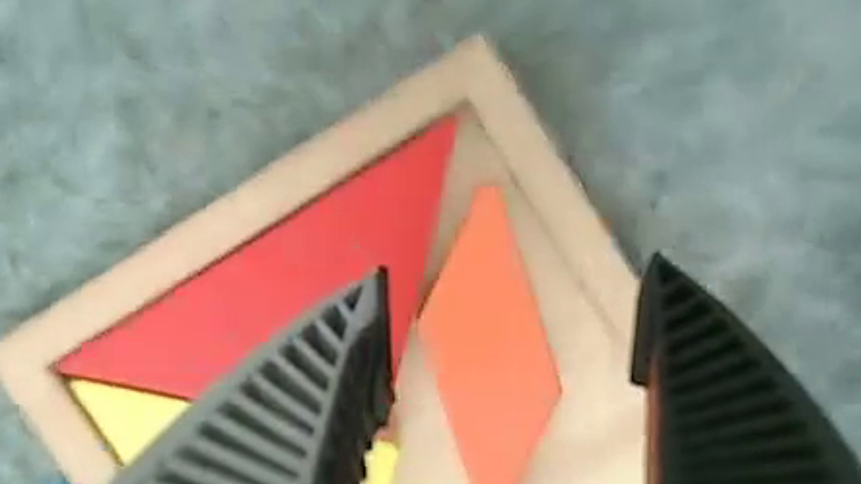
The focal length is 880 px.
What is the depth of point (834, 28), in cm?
17.4
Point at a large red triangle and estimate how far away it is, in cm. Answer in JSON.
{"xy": [282, 276], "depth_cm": 16.4}
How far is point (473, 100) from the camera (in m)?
0.164
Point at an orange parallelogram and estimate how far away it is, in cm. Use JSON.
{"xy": [492, 350], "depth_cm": 17.1}
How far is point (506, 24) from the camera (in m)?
0.169
